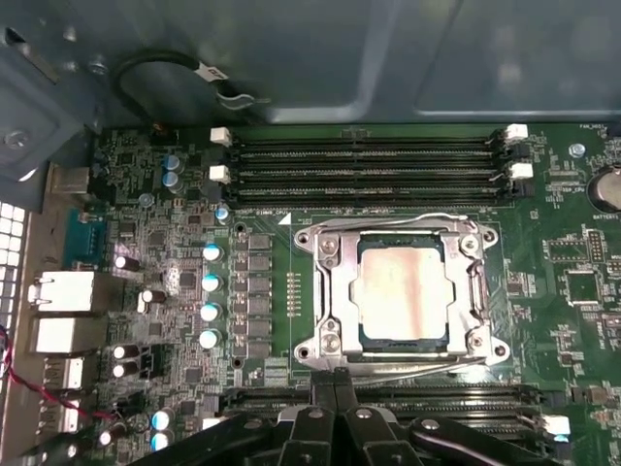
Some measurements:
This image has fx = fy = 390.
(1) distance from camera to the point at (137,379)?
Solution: 0.182 m
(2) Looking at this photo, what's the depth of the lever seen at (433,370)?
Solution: 0.180 m
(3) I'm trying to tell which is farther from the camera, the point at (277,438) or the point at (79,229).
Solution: The point at (79,229)
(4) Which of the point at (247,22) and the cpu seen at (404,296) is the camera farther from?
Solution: The cpu seen at (404,296)
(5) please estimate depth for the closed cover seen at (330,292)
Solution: 0.185 m
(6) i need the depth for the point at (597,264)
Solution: 0.192 m
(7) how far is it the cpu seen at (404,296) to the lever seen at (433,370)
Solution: 0.037 m
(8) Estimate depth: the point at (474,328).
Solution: 0.181 m
